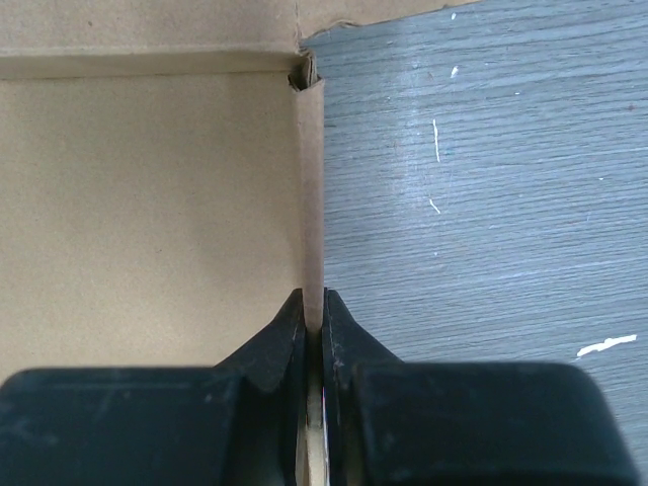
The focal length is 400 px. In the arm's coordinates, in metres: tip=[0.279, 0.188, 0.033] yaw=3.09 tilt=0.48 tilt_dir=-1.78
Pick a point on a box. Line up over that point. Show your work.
Box: at (163, 199)
Where the gripper would land: (308, 267)
Gap right in the image ≈ -0.057 m
Gap up in the image ≈ 0.031 m
Image right, in the arm's axes = (cos(yaw), sin(yaw)) = (cos(3.09), sin(3.09)) = (-0.999, 0.052)
Image up, in the arm's axes = (-sin(yaw), cos(yaw)) = (-0.052, -0.999)
Move = gap right × image right + gap up × image up = -0.057 × (-0.999, 0.052) + 0.031 × (-0.052, -0.999) = (0.055, -0.034) m
Goal = tip + move = (0.279, 0.188) + (0.055, -0.034) = (0.334, 0.154) m
Distance to move = √(0.055² + (-0.034)²) = 0.065 m
Already lined up (within 0.02 m)? 0.065 ≥ 0.02, so no
